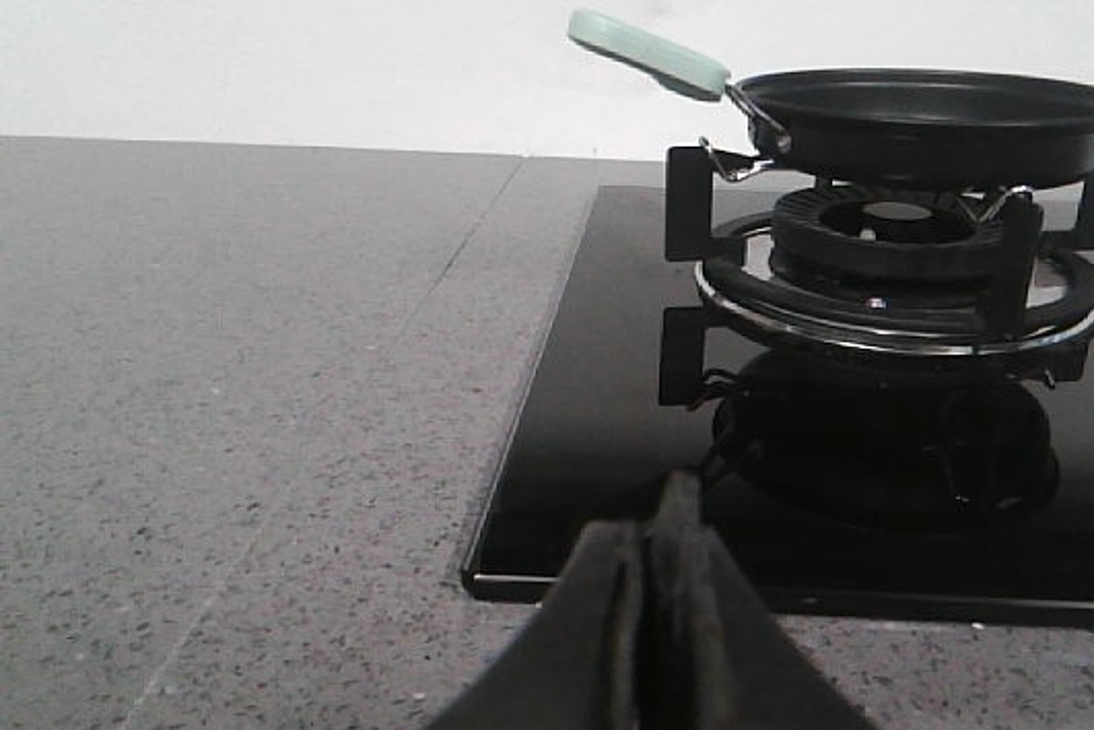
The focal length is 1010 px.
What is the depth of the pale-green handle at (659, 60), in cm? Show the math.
Real size ~ 6.3 cm
Edge pixels: (568, 22), (724, 87)
Size in the image = sqrt((724 - 568)**2 + (87 - 22)**2) = 169 px
Depth = focal length * real size / size in the image = 1010 * 6.3 / 169 = 37.7 cm
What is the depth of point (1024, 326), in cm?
39.1
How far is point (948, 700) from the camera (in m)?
0.223
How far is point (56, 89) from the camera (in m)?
0.706
